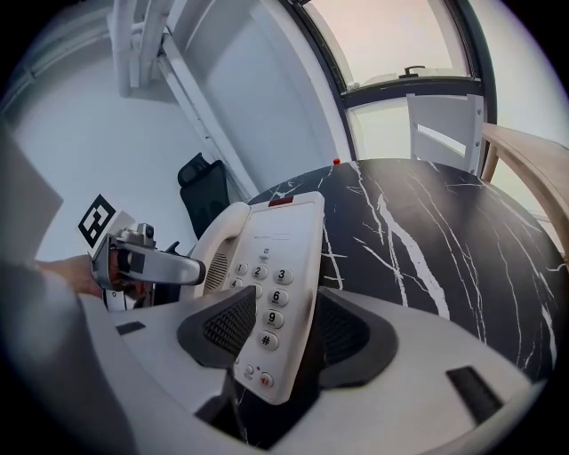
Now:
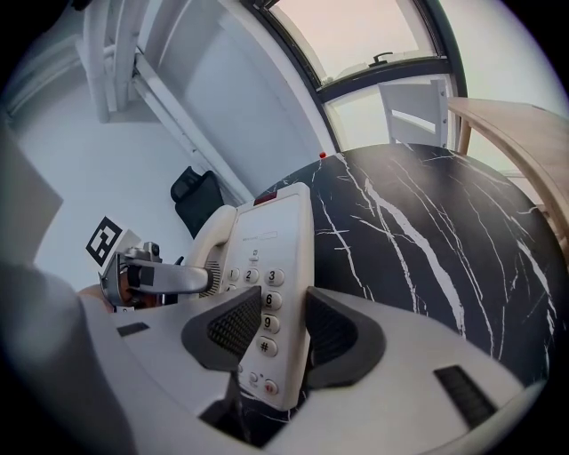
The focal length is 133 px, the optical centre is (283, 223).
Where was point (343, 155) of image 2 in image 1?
[358, 165]
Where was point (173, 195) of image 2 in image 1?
[180, 179]
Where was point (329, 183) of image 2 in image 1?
[336, 193]
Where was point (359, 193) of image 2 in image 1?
[369, 210]
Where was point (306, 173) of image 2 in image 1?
[314, 178]
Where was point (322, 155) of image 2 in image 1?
[336, 161]
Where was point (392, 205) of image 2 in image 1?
[407, 234]
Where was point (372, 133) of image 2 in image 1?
[393, 146]
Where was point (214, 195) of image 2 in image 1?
[220, 185]
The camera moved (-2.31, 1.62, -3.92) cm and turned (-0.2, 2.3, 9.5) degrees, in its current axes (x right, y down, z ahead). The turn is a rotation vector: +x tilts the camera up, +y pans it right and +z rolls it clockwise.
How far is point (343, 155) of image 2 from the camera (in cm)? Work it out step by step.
Match in image 1: (358, 165)
Lens distortion: too large to triangulate
Depth ≈ 35.1 cm
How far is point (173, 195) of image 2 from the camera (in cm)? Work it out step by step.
Match in image 1: (180, 179)
Lens distortion: too large to triangulate
Depth ≈ 91.2 cm
